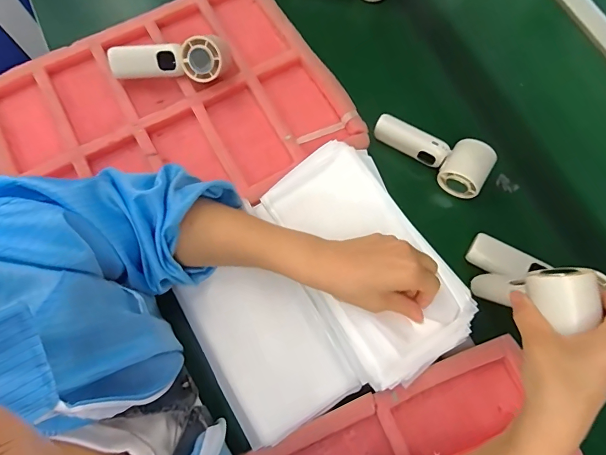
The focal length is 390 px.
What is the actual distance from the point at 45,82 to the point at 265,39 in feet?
1.035

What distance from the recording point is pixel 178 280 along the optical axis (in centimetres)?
39.9

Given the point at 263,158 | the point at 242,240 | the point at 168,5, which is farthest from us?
the point at 168,5

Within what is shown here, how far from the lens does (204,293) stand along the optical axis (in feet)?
1.454

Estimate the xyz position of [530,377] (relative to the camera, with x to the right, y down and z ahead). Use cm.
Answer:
(18.1, 11.9, 31.0)

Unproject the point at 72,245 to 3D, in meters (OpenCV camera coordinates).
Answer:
(-0.164, 0.013, 0.278)

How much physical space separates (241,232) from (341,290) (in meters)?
0.113

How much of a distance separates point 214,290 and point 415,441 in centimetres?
27.3

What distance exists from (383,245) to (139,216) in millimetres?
229

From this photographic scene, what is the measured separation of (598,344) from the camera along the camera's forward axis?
0.294 meters

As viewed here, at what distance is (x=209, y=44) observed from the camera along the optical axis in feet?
1.610

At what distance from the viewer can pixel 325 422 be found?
16.15 inches

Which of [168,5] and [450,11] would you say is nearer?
[168,5]

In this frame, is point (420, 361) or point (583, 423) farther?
point (420, 361)

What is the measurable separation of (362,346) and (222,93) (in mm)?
372

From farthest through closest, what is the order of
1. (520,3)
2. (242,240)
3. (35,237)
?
(520,3)
(242,240)
(35,237)

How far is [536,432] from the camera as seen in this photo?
0.293 metres

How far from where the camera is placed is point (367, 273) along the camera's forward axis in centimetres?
35.6

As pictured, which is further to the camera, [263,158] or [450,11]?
[450,11]

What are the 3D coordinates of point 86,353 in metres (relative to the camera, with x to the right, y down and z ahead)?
(-0.140, 0.082, 0.253)

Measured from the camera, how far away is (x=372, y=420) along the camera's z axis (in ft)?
1.376

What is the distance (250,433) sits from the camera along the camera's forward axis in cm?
40.5

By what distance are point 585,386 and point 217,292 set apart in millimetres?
346
